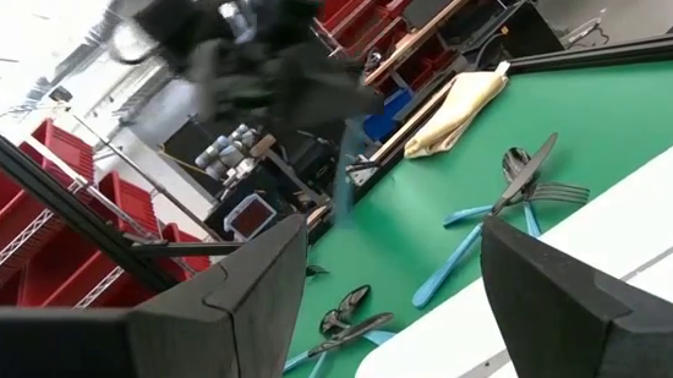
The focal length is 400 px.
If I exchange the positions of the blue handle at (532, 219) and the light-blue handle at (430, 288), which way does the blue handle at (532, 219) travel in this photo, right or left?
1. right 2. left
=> 2.
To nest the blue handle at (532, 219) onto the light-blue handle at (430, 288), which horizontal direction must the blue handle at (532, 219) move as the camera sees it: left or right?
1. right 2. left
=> 2.
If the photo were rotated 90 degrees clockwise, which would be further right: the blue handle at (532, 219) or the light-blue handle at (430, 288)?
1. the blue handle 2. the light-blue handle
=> 1.
